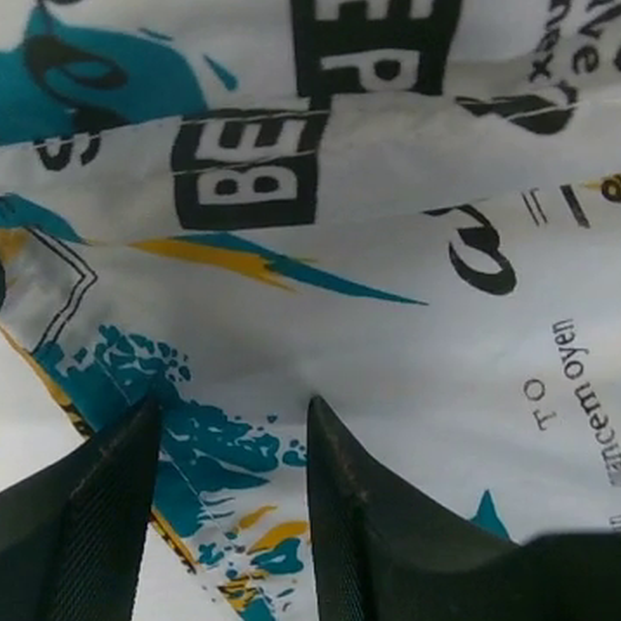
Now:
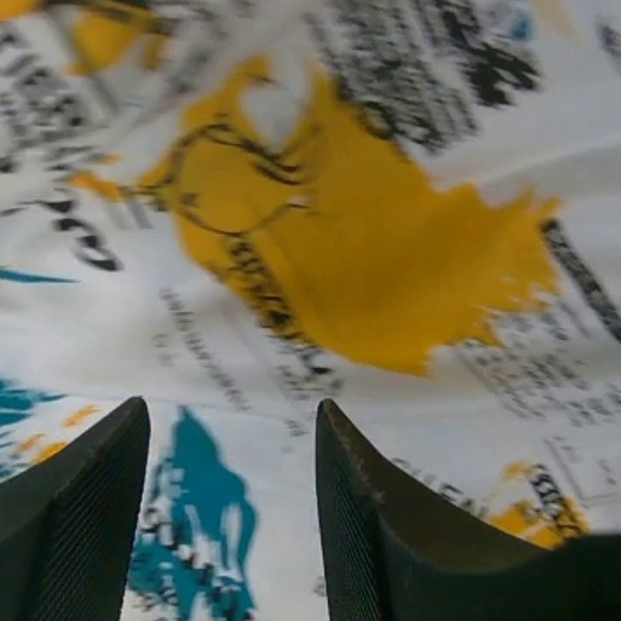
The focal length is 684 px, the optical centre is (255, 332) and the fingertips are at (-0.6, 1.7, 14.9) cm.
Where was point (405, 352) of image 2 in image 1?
out of view
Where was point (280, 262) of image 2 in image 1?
out of view
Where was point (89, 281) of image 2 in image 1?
[443, 304]
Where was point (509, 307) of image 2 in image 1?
out of view
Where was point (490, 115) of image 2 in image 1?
out of view
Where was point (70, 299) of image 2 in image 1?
[402, 326]
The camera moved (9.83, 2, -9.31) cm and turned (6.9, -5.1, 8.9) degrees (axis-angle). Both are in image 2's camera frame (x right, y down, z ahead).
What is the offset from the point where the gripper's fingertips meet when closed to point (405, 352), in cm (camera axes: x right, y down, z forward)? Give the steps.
Match in image 1: out of view, so can't triangulate
Depth ≈ 23.2 cm
Right of the camera = (x - centre x) × depth / focal length = (405 - 255) × 23.2 / 684 = 5.1 cm
Down from the camera = (y - centre y) × depth / focal length = (352 - 332) × 23.2 / 684 = 0.7 cm
Offset = (right, down, depth) - fingertips = (5.1, 0.7, 23.2) - (-0.6, 1.7, 14.9) = (5.7, -1.0, 8.3) cm
Would closing now pinch that exact spot? no
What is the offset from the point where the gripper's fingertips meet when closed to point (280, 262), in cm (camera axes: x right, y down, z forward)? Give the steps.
Match in image 1: out of view, so can't triangulate
Depth ≈ 22.2 cm
Right of the camera = (x - centre x) × depth / focal length = (280 - 255) × 22.2 / 684 = 0.8 cm
Down from the camera = (y - centre y) × depth / focal length = (262 - 332) × 22.2 / 684 = -2.3 cm
Offset = (right, down, depth) - fingertips = (0.8, -2.3, 22.2) - (-0.6, 1.7, 14.9) = (1.4, -4.0, 7.3) cm
Would closing now pinch that exact spot? no
